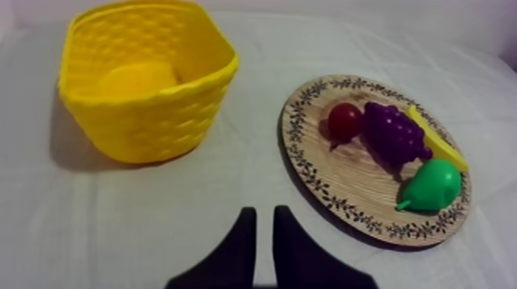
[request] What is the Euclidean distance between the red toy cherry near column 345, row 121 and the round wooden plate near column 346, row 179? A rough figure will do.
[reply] 8 centimetres
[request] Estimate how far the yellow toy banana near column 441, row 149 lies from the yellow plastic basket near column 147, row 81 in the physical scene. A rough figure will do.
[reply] 46 centimetres
